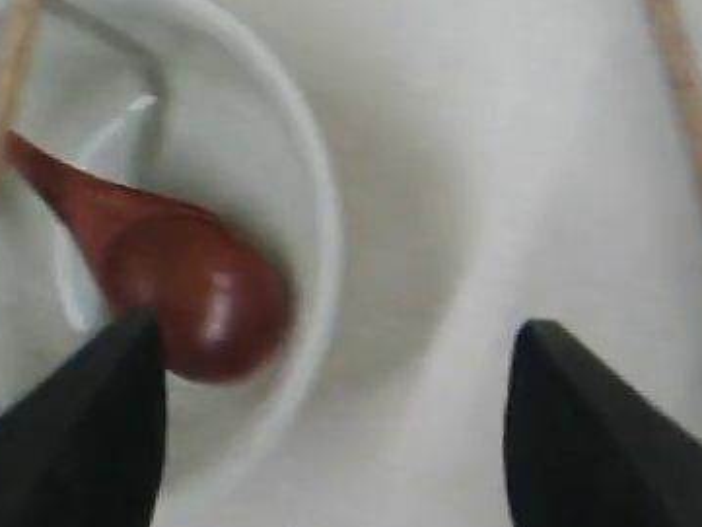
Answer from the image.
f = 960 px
Find the depth of the spot at (434,440). About 24.7 centimeters.
From where this photo was taken, how far away is the spot at (135,137)? About 26.3 centimeters.
Who is nearer to the camera, the spot at (393,413) or the spot at (115,333)? The spot at (115,333).
Let me know the depth of the spot at (520,436). About 11.5 centimeters.
Depth estimate for the spot at (6,133), please. About 22.1 centimeters.
How far from the camera would you say the spot at (559,351) is? About 10.9 centimeters.
Roughly how far is the spot at (434,440) from the spot at (520,436) in the actual scene? About 13.3 centimeters.
Estimate, in the real 3D scene, the distance from the spot at (115,333) to the spot at (135,137). About 16.4 centimeters.
